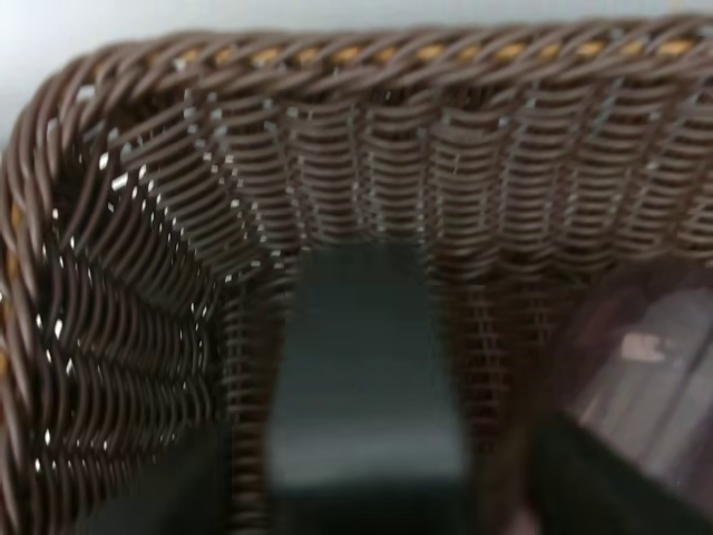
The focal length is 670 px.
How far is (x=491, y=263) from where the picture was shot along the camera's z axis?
23.2 cm

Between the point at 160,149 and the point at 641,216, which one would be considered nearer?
the point at 160,149

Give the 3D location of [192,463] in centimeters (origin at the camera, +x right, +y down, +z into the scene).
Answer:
(-2.8, 3.1, 11.2)

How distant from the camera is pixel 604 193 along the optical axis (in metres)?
0.209

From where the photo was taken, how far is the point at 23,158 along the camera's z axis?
0.520 feet

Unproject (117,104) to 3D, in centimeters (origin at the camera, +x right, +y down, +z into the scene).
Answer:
(-6.0, -4.1, 16.6)

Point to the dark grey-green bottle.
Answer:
(362,368)

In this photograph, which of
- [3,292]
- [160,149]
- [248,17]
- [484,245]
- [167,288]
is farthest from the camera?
[248,17]

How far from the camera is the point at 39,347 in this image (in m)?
0.151

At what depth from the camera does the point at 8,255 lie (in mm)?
152

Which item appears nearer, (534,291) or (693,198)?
(693,198)

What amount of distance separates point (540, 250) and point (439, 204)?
4.3 centimetres

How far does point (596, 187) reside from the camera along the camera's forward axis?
207mm

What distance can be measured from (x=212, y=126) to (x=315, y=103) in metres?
0.029

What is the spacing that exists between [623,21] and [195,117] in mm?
110

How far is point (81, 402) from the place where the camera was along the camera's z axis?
0.537 feet

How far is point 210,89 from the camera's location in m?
0.168

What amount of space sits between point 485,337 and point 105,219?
0.411 ft
